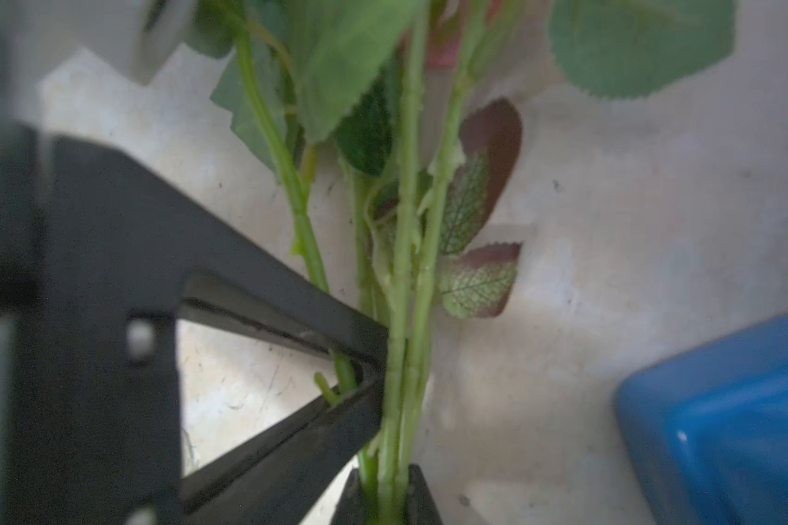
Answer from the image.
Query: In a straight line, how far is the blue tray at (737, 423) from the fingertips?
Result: About 78 millimetres
